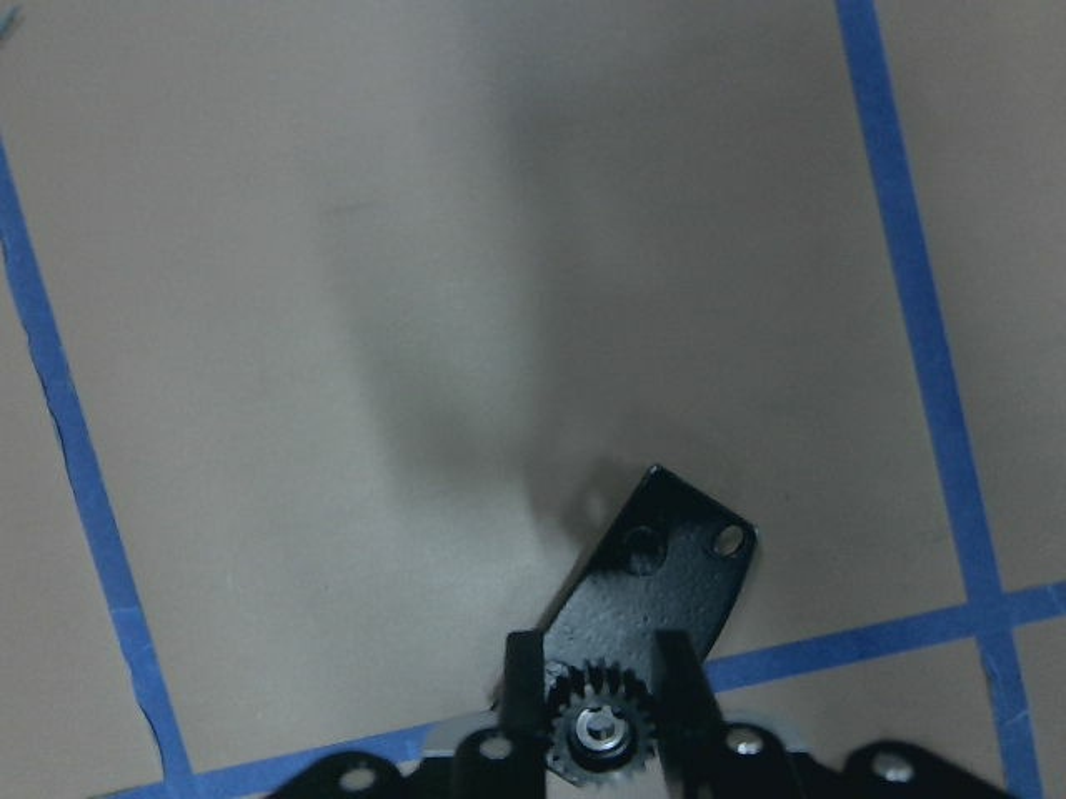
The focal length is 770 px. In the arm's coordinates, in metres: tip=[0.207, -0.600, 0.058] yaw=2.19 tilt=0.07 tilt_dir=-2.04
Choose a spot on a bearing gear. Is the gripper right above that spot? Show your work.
Bearing gear: pixel (602, 703)
Going straight down, the gripper lands at: (597, 679)
Offset right in the image: about 0.000 m
Offset up in the image: about -0.001 m
Image right, in the arm's axes = (cos(yaw), sin(yaw)) = (cos(2.19), sin(2.19)) = (-0.580, 0.814)
Image up, in the arm's axes = (-sin(yaw), cos(yaw)) = (-0.814, -0.580)
Move = offset right * image right + offset up * image up = 0.000 * (-0.580, 0.814) + (-0.001) * (-0.814, -0.580) = (0.001, 0.001) m
Target = tip + move = (0.207, -0.600) + (0.001, 0.001) = (0.208, -0.599) m
Length of the move = sqrt(0.001^2 + 0.001^2) = 0.001 m
Lined up (within 0.02 m)? 0.001 < 0.02, so yes
